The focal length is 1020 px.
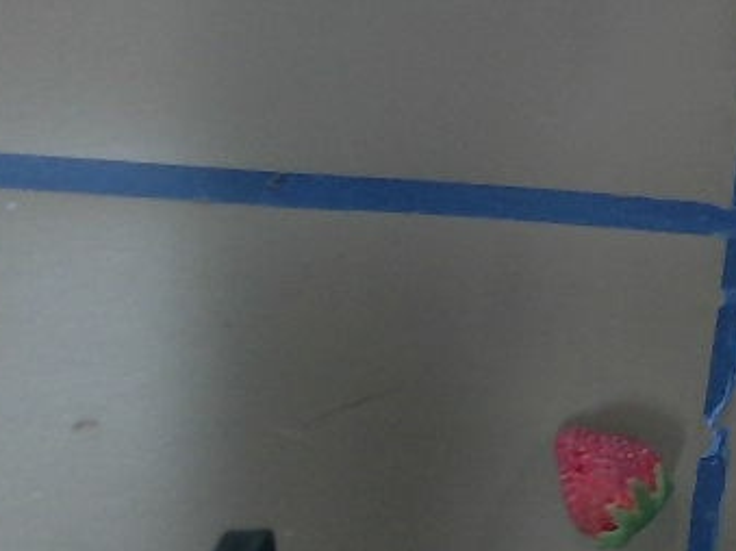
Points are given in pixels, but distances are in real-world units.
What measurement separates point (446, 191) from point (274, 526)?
113 millimetres

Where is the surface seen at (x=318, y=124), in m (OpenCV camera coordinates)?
(-0.014, -0.042, 0.292)

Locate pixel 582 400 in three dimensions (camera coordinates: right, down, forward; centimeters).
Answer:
(6.4, 3.8, 29.9)

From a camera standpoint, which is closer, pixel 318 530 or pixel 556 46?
pixel 556 46

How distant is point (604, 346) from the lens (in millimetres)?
296

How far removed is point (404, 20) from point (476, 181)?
4.9cm

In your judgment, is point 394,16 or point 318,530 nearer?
point 394,16

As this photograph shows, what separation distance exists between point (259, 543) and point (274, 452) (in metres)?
0.168

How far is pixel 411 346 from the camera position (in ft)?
0.983

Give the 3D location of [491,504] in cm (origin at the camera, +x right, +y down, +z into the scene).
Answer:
(3.7, 7.0, 30.5)

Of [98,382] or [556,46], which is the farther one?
[98,382]

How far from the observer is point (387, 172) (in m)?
0.293

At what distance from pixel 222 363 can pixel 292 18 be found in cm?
10.0

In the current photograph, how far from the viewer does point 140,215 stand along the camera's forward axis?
0.981 feet

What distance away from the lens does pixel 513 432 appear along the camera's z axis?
0.302 meters

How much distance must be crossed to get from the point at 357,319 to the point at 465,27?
0.089 meters

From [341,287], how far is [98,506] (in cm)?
9.8

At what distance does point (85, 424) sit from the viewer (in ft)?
1.012

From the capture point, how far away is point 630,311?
294 millimetres

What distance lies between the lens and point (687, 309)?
0.963ft

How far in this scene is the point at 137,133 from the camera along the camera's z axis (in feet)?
0.970
